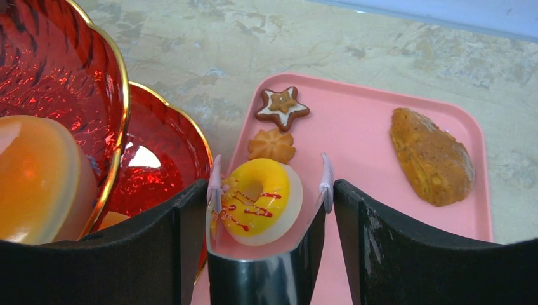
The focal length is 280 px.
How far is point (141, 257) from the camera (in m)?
0.073
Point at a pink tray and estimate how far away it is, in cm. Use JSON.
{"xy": [342, 130], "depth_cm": 27.0}
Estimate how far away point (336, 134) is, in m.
0.268
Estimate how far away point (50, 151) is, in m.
0.101
